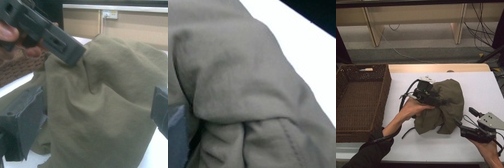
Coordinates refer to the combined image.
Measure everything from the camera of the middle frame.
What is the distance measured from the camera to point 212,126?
0.093 m

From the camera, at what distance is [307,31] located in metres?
0.409

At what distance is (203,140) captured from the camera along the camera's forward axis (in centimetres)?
9.7

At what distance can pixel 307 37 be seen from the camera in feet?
1.314

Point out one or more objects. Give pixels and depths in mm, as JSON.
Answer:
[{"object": "cloth", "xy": [198, 80], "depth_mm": 90}]

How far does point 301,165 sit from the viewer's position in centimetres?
7.8

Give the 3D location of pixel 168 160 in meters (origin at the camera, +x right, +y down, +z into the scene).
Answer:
(-0.026, 0.024, 0.074)

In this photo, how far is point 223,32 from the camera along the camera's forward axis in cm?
9.3

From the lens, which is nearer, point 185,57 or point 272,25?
point 185,57

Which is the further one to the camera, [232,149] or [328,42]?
[328,42]

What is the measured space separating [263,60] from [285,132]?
1.17 inches

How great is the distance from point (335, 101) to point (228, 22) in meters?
0.268

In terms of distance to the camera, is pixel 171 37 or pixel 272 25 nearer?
pixel 171 37

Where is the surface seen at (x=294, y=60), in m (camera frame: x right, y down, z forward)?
(0.062, -0.034, 0.357)

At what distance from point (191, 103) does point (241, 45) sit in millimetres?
30

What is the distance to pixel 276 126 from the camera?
84mm

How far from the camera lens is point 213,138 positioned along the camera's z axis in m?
0.094

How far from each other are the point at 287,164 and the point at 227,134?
0.025 meters
